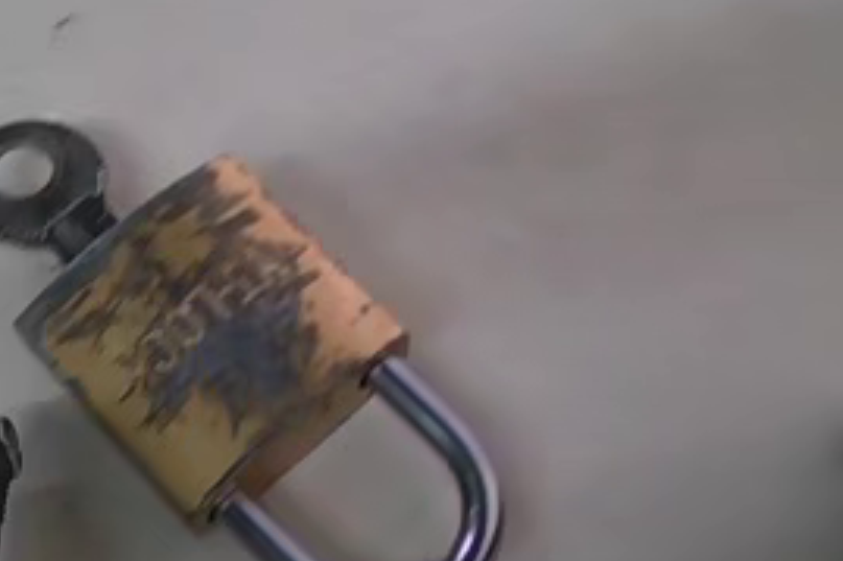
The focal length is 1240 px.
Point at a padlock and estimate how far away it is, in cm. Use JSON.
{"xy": [211, 336], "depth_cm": 9.7}
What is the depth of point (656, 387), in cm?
10.5
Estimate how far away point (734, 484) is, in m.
0.102
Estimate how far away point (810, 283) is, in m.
0.107
